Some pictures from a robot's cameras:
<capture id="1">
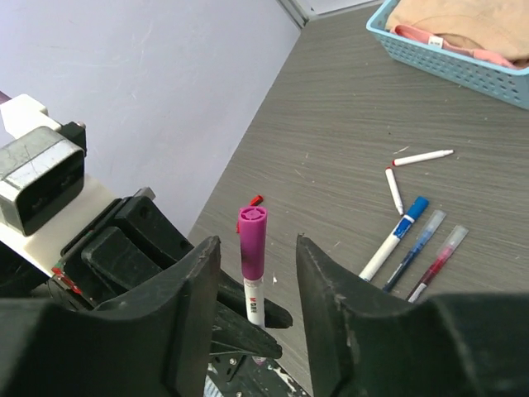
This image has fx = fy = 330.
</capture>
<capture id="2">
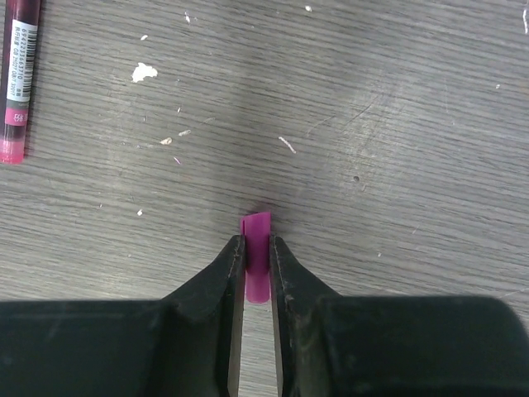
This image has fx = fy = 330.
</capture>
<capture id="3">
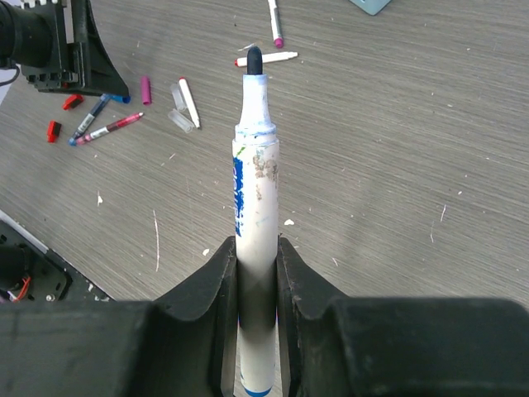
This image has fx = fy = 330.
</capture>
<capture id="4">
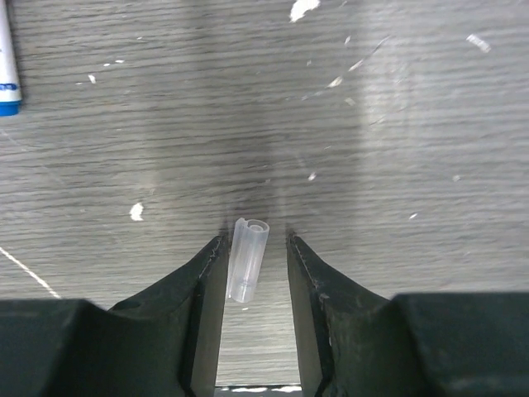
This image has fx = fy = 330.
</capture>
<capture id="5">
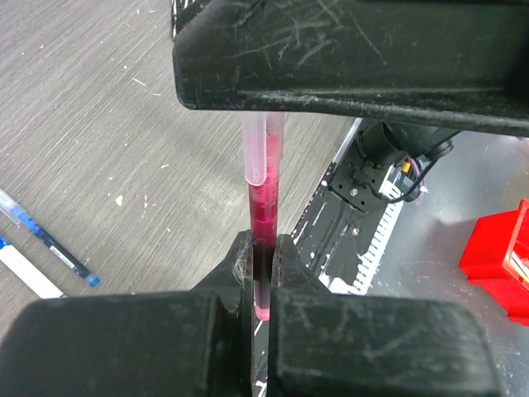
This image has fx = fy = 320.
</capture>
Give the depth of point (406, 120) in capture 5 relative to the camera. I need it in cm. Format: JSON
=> {"estimate_cm": 6.5}
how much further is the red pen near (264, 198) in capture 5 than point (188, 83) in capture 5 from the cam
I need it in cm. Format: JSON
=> {"estimate_cm": 4.3}
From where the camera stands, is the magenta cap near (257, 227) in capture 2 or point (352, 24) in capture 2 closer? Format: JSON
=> {"estimate": "point (352, 24) in capture 2"}
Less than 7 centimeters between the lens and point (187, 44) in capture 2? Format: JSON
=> {"estimate": false}
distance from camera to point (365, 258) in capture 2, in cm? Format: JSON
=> {"estimate_cm": 15.7}
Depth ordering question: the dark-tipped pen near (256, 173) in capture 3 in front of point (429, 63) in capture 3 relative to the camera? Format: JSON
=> {"estimate": true}
